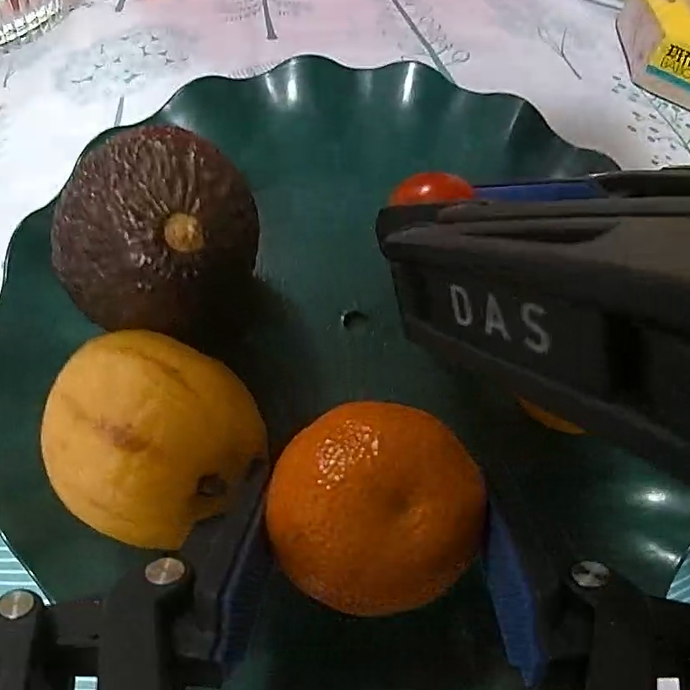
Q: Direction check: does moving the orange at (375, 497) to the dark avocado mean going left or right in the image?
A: Left
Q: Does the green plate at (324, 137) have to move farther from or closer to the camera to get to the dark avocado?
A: Closer
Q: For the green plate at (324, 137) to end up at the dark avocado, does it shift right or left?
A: Left
